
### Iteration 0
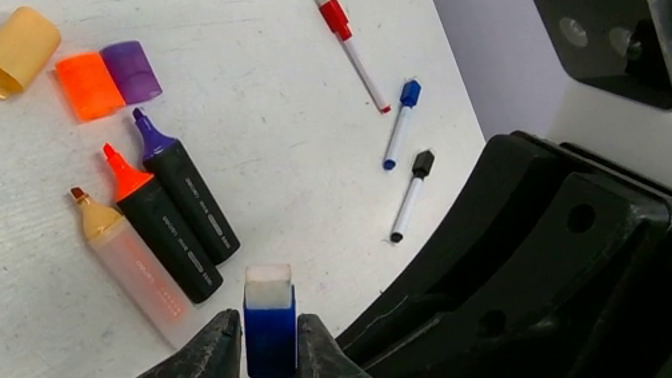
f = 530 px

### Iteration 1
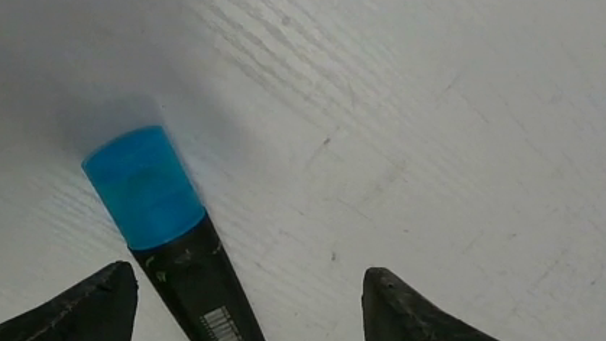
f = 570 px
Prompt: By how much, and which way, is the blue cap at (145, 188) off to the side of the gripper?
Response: Estimate: 1.2 inches left.


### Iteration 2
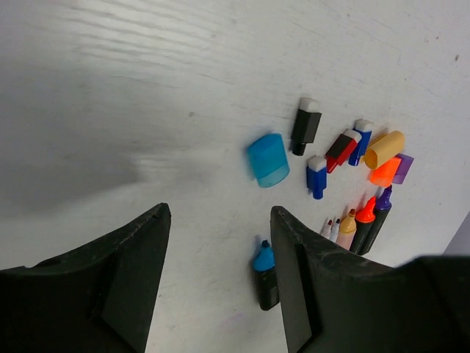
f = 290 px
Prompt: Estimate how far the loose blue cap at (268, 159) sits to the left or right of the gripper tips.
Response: 1.2 inches right to line up with the loose blue cap at (268, 159).

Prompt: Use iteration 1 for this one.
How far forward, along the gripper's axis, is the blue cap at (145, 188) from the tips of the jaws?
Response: The blue cap at (145, 188) is 1.2 inches ahead.

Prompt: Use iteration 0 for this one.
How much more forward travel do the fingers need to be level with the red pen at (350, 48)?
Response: Close to 13.5 inches.

